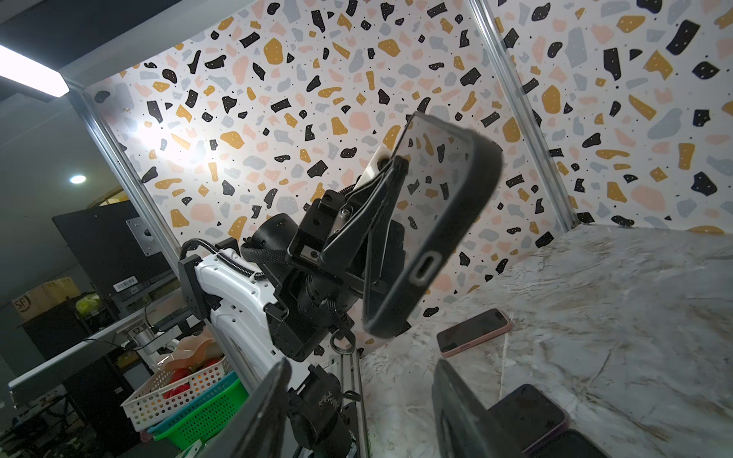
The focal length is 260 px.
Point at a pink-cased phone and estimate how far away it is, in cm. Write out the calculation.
Location: (494, 312)
Edges: (439, 346), (505, 317)
Size in pixels = √((505 - 439)² + (346 - 317)²) = 72 px
Physical size ≈ 14.7 cm
Depth = focal length · physical size / size in pixels = 260 · 14.7 / 72 = 53.1 cm
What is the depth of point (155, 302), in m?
0.73
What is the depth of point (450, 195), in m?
0.07
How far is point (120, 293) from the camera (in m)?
0.69
